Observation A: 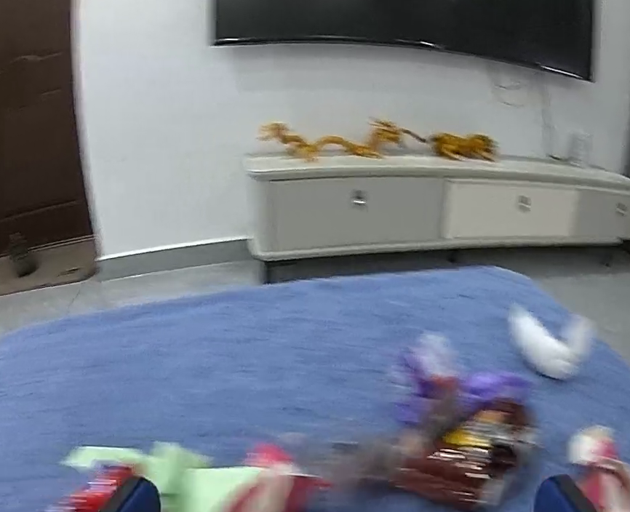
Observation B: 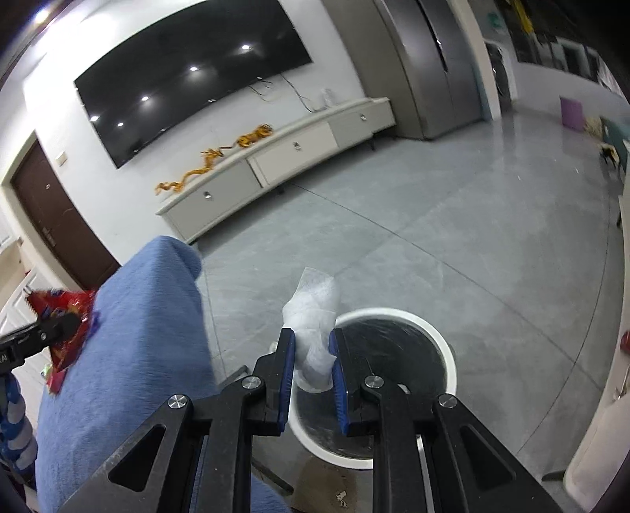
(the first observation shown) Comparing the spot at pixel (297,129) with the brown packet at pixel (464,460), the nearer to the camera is the brown packet at pixel (464,460).
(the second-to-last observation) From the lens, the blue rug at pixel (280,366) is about 12.6 in away.
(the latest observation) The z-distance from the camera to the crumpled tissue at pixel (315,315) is 5.5 in.
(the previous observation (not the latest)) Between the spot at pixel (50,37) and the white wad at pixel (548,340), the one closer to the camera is the white wad at pixel (548,340).
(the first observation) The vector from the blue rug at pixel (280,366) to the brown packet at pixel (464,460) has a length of 6.4 in.
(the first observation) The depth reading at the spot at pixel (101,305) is 56.7 in.
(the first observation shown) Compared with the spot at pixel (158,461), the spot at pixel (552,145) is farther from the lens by 62.4 in.
